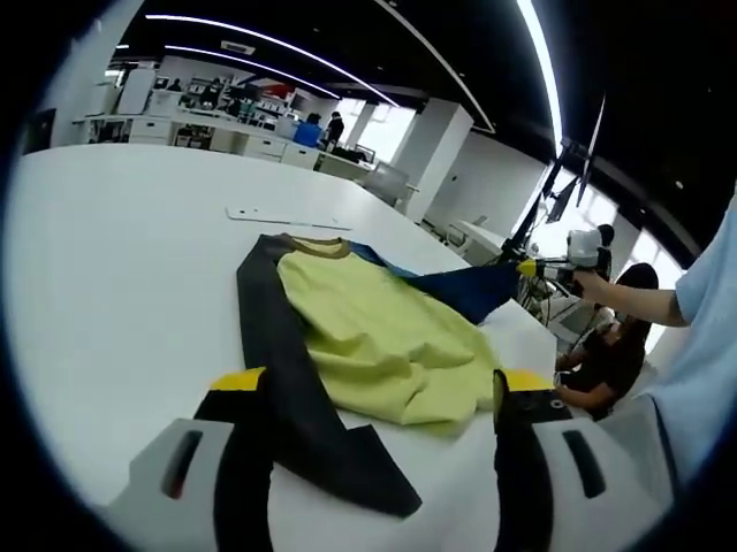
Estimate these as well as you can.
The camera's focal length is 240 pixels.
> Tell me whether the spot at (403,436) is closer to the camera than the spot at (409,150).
Yes.
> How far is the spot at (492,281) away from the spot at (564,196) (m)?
1.48 meters.
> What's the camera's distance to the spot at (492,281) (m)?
0.45 meters.
